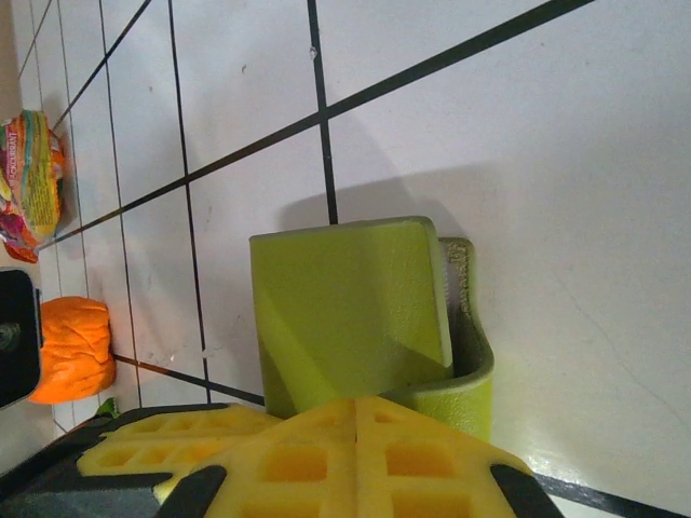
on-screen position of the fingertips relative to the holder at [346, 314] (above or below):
below
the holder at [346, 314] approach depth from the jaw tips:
2.4 centimeters
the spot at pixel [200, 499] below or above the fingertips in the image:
below
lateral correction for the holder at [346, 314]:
left: 0.2 centimeters
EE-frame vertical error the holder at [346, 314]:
up: 1.2 centimeters
